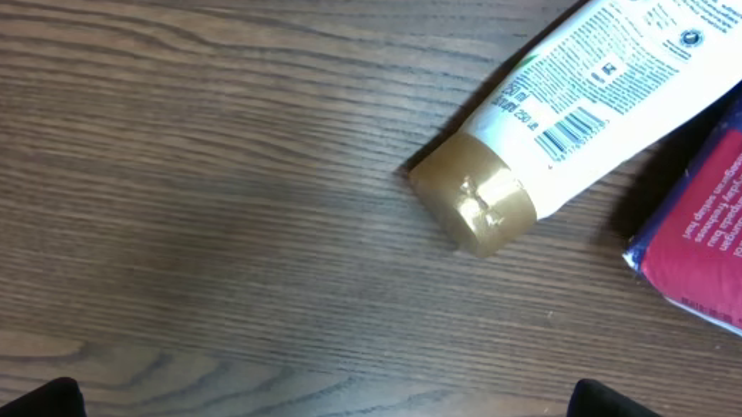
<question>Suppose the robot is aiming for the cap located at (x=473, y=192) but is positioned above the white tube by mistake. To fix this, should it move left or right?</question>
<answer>left</answer>
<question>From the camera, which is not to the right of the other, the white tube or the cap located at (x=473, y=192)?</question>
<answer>the cap</answer>
